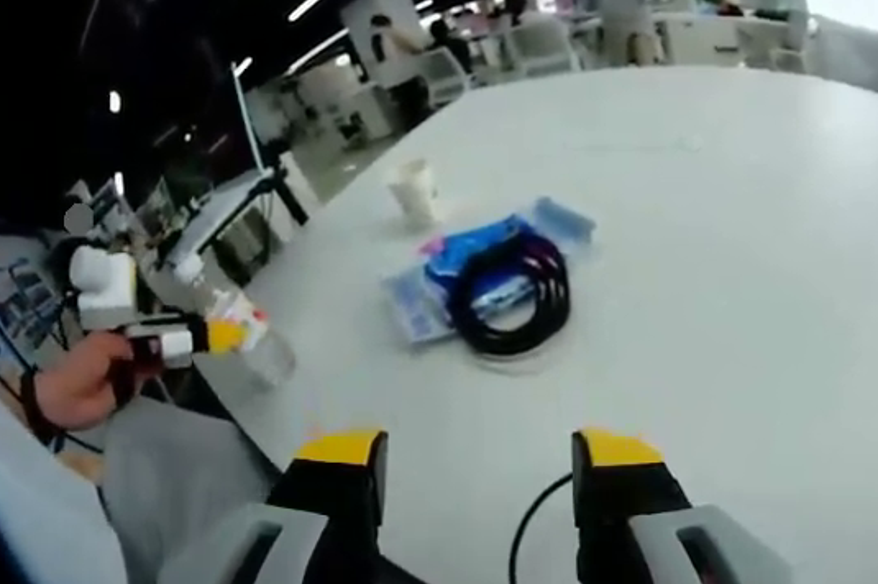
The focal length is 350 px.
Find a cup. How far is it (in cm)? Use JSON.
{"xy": [412, 182], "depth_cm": 43.2}
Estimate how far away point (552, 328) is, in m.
0.27
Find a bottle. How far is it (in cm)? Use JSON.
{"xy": [219, 297], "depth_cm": 28.5}
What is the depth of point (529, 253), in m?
0.32
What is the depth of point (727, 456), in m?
0.15
